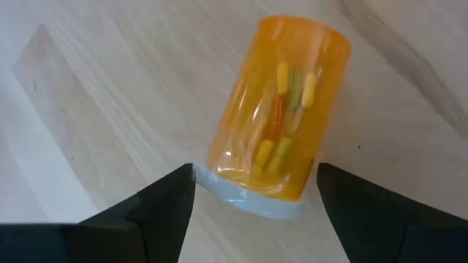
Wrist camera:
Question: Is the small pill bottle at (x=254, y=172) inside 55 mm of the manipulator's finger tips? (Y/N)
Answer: Y

